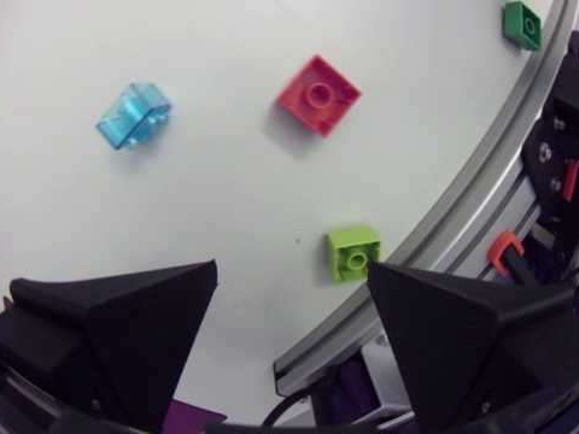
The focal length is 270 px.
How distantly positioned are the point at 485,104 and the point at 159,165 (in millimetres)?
233

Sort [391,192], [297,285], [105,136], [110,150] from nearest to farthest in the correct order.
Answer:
[105,136]
[110,150]
[391,192]
[297,285]

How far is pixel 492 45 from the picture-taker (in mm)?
132

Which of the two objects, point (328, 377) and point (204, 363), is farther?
point (204, 363)

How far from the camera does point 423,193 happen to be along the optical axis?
18.0 cm

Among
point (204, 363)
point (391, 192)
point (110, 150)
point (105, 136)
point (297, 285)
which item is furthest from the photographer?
point (204, 363)

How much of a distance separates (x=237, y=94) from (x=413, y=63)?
0.364 feet

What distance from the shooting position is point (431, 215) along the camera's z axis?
18.2 centimetres

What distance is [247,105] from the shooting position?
0.143m

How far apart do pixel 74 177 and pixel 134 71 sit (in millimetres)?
87

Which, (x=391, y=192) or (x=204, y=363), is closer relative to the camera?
(x=391, y=192)

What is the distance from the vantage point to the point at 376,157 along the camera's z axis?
0.165 metres

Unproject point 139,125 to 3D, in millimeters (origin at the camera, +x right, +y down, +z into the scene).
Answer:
(-74, -43, 114)

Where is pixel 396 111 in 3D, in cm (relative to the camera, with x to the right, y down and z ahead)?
(6.7, -6.5, 15.3)

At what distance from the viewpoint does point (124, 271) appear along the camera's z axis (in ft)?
0.604

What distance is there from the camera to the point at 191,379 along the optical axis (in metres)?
0.252

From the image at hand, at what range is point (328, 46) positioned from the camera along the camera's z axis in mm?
132

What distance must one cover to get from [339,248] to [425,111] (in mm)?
108

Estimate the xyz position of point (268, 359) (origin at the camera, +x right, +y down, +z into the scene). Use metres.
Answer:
(-0.021, 0.141, 0.242)

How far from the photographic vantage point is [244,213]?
6.80 inches

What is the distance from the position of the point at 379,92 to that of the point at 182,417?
0.423 m

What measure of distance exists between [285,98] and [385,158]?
7.7 cm

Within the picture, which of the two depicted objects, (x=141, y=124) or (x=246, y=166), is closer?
(x=141, y=124)
